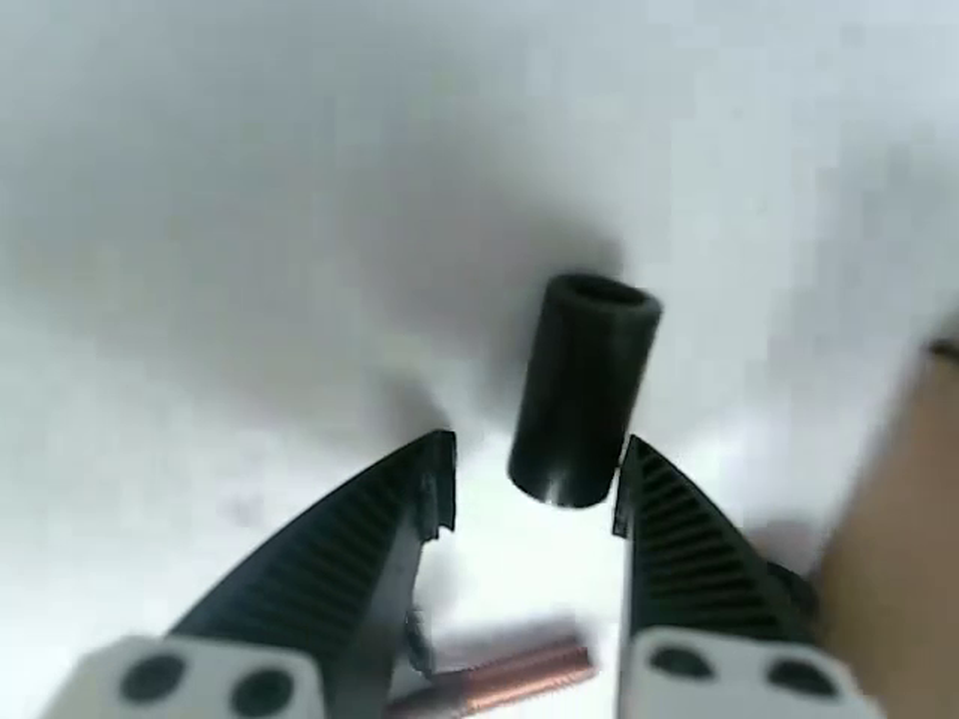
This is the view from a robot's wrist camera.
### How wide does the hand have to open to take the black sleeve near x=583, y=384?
0.018 m

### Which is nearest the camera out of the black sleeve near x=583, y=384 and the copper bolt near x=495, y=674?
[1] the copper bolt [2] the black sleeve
2

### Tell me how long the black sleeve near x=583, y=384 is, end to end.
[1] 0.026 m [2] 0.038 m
2

